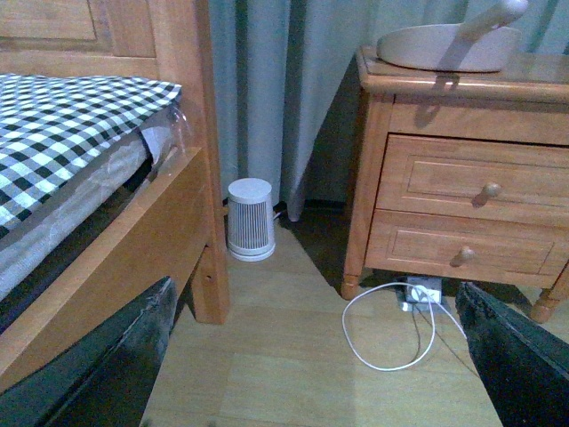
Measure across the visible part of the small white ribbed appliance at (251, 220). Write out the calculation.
Actual size ≈ 21.8 cm
Edge pixels: (251, 178), (251, 261)
Size in pixels = 261 − 178 = 83 px
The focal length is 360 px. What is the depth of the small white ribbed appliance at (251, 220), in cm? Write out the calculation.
Distance from the camera = focal length × actual size / size in pixels = 360 × 21.8 / 83 = 94.6 cm
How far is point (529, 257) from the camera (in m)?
0.683
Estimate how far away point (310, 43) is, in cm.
82.8
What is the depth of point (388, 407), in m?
0.632
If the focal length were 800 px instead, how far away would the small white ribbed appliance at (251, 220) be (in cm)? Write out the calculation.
Distance from the camera = focal length × actual size / size in pixels = 800 × 21.8 / 83 = 210.1 cm
